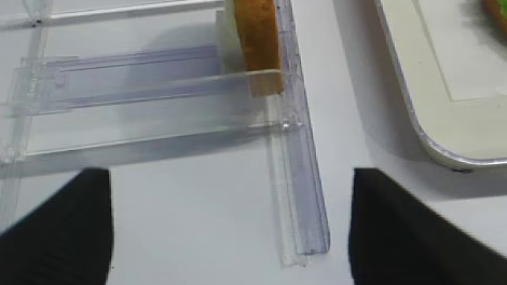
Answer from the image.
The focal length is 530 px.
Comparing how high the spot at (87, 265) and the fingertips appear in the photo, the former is lower.
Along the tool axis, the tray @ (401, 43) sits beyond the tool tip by 21.5 cm.
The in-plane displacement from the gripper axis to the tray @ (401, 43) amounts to 10.9 cm right and 2.8 cm down.
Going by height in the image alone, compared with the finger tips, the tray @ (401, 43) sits higher.
